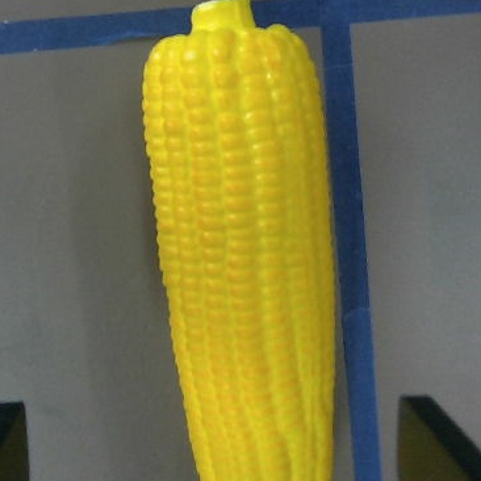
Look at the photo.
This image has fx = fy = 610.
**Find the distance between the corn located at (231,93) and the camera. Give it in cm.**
15.4

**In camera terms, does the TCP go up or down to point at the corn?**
up

